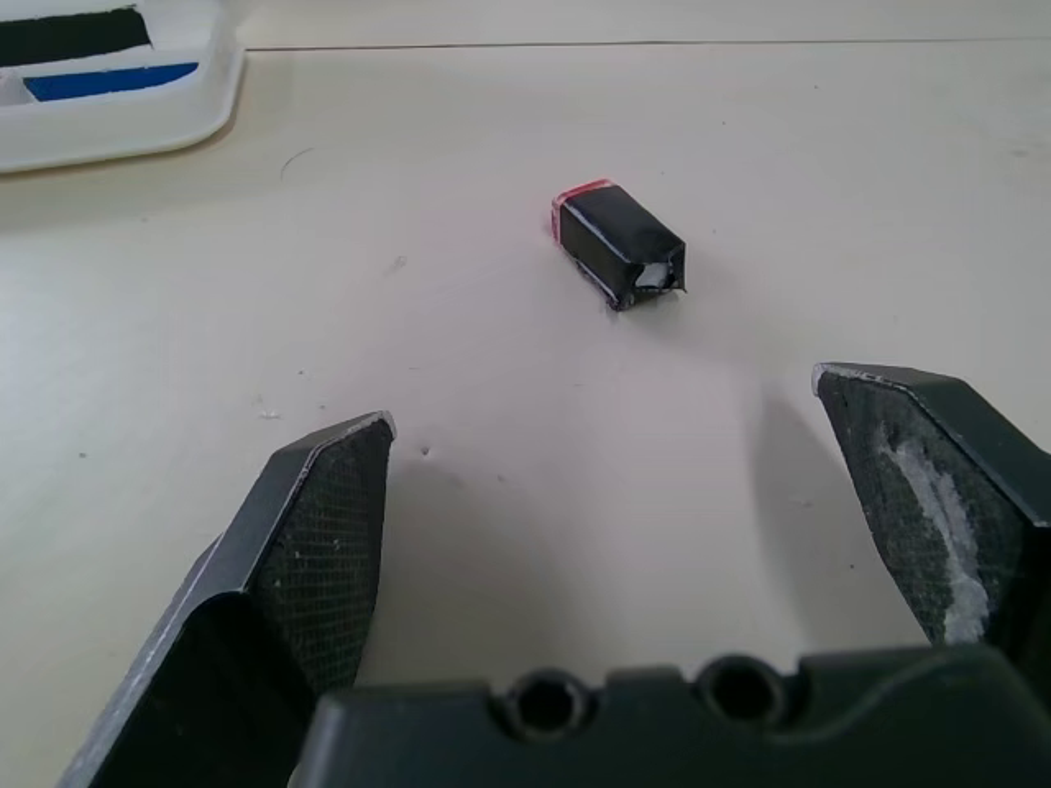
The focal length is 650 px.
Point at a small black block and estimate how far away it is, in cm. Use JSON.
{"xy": [619, 242], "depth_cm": 12.3}
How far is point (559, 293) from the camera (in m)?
0.139
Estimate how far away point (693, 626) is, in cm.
9.2
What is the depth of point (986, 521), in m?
0.062
